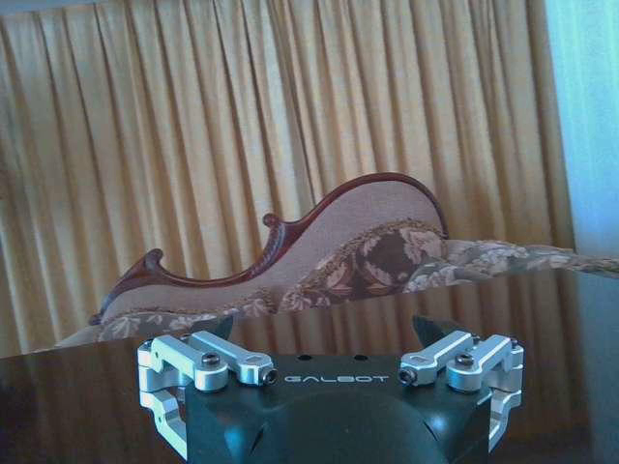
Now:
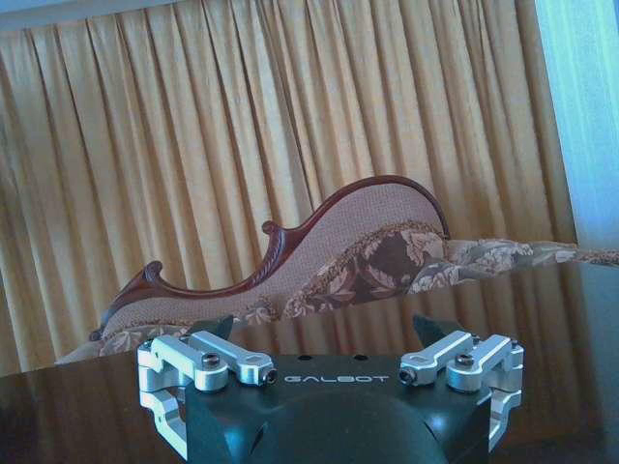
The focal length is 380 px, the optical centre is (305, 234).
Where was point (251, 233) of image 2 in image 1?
[252, 225]
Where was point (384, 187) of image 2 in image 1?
[385, 184]
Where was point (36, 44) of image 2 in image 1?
[43, 27]
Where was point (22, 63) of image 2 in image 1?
[29, 46]
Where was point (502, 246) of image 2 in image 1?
[499, 248]
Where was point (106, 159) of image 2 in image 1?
[111, 146]
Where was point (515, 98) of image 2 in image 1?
[522, 99]
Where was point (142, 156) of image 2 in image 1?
[146, 143]
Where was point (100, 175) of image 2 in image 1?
[104, 161]
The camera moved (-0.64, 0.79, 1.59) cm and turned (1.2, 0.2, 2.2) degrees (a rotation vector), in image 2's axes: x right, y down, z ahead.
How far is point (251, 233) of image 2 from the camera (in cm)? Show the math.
In image 1: (252, 225)
Lens distortion: small
Corrected for the turn = (252, 225) rotated by (-1.2, -0.2, -2.2) degrees = (251, 235)
Shift in y = 235 − 233 = 2 px, too small to triangulate
Depth ≈ 226.3 cm
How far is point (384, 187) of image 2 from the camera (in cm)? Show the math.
In image 1: (385, 184)
Lens distortion: small
Corrected for the turn = (385, 184) rotated by (-1.2, -0.2, -2.2) degrees = (382, 189)
Shift in x = 382 − 384 = -2 px, too small to triangulate
Depth ≈ 173.6 cm
